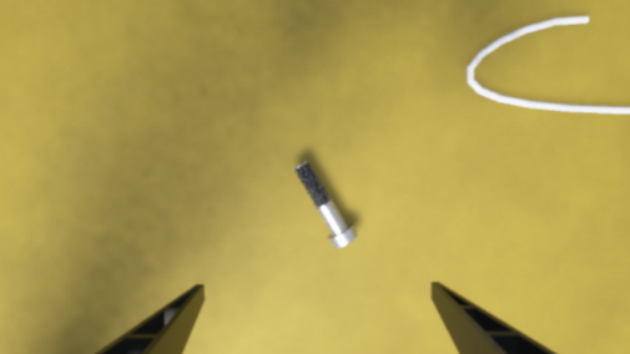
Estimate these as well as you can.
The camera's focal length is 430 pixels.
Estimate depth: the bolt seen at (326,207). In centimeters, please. 27.2 cm
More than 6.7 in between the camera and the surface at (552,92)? Yep
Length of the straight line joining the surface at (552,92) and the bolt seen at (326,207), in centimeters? 16.0 cm
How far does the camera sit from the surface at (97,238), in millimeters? 290 mm
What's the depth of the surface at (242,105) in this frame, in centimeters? 27.8 cm
